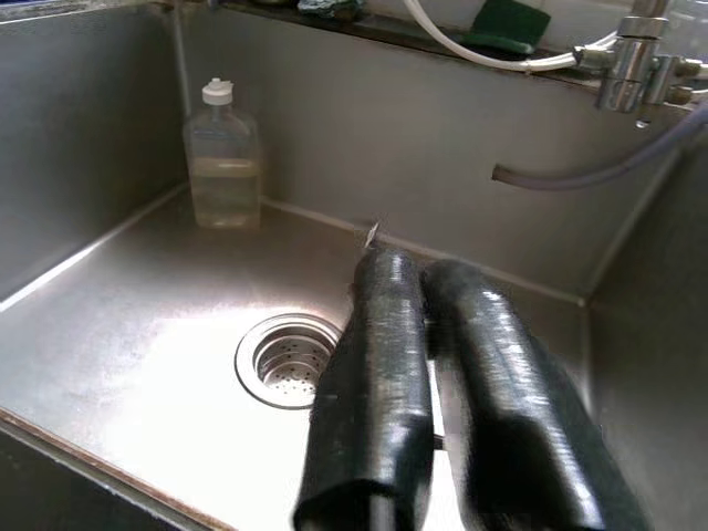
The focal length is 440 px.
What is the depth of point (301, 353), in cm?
41.5
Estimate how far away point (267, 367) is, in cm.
40.0
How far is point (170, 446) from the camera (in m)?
0.33
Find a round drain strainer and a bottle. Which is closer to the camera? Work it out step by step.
Round drain strainer: pixel (283, 354), depth ~ 41.3 cm
Bottle: pixel (219, 135), depth ~ 46.3 cm
Depths: 41.3 < 46.3
Answer: round drain strainer
